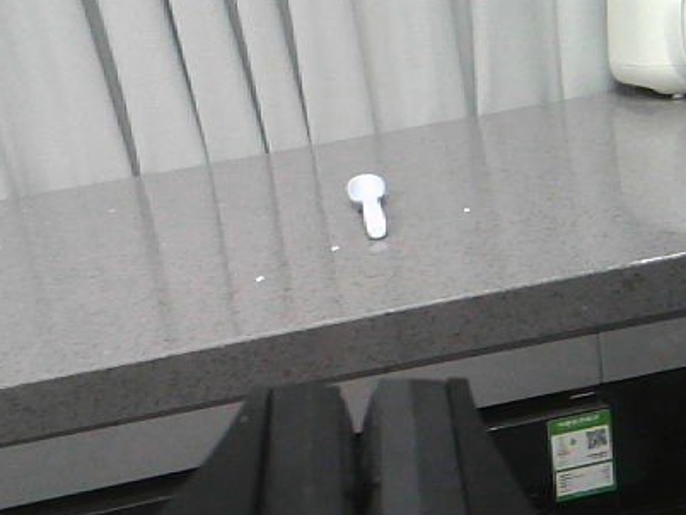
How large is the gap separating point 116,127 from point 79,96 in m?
0.062

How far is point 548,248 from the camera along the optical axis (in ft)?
2.032

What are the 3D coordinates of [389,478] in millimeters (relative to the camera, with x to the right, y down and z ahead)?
(5, 24, 93)

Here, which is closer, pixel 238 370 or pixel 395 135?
pixel 238 370

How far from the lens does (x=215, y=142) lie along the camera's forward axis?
45.58 inches

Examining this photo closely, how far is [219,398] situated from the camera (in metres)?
0.570

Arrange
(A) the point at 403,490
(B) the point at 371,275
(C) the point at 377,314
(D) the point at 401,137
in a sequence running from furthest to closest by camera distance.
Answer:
(D) the point at 401,137
(B) the point at 371,275
(C) the point at 377,314
(A) the point at 403,490

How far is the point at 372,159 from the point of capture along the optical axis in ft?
3.331

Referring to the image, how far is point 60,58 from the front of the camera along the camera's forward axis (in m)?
1.120

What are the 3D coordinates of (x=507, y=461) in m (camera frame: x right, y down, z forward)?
(0.116, 0.144, 0.601)

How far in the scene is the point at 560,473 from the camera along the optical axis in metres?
0.611

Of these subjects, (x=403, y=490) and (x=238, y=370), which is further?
(x=238, y=370)

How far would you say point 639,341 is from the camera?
1.940 ft

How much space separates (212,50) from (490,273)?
662 millimetres

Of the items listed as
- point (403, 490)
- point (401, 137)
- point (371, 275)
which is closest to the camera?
point (403, 490)

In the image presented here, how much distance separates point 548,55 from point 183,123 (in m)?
0.516

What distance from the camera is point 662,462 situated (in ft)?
2.046

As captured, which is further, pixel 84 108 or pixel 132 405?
pixel 84 108

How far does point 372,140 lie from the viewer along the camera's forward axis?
1.126 meters

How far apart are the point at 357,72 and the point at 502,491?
1.094m

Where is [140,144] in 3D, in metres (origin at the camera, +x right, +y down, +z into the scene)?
(-0.276, -0.155, 1.156)

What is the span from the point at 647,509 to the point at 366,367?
24.6 cm

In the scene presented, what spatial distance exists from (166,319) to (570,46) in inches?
30.51
